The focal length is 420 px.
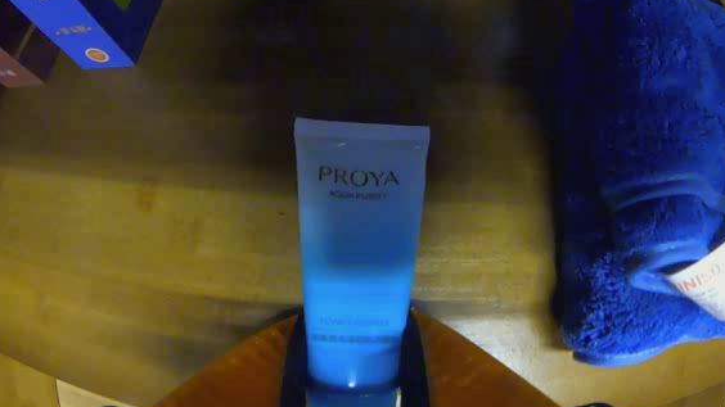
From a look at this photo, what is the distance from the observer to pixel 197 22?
0.18 metres

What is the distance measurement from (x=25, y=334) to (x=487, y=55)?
0.27m

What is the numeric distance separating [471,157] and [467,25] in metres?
0.08

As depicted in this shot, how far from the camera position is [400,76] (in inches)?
6.96

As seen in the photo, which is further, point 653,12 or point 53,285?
point 53,285

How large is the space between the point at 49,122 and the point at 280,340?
174 millimetres

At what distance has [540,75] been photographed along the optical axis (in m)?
0.18

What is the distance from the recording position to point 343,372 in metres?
0.13

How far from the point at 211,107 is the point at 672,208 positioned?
18.1cm

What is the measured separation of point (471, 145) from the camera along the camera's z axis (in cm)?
17.0

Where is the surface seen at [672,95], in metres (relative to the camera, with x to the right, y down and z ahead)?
(0.095, -0.034, 0.098)

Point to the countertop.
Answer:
(142, 218)

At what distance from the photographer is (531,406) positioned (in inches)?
3.23

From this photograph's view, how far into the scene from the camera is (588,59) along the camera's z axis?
13.2 cm

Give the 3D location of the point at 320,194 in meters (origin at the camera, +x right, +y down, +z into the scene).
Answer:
(-0.011, -0.003, 0.111)

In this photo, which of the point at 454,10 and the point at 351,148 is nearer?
the point at 351,148

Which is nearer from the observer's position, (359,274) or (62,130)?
(359,274)

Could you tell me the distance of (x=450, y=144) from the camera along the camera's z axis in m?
0.17
